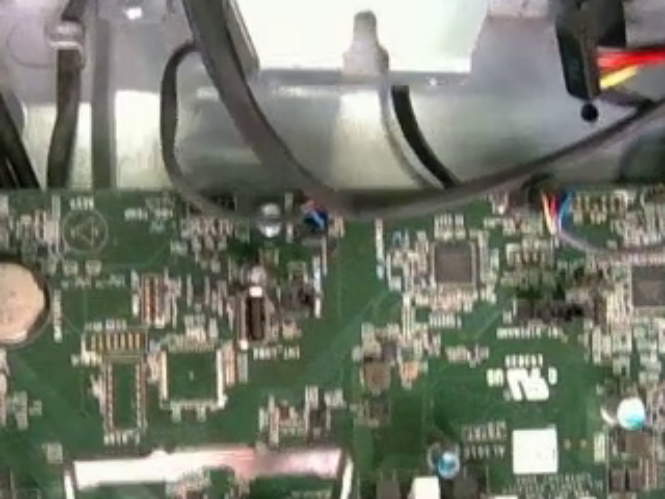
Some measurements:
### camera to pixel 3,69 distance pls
23.4 cm.

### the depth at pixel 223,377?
22.2 cm.

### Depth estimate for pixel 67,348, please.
21.4 cm.

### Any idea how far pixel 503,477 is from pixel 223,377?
8.4 cm.

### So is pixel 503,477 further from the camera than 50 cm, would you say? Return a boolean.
False

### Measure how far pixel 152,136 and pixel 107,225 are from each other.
3.3 cm.

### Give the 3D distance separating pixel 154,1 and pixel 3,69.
4.9 cm.

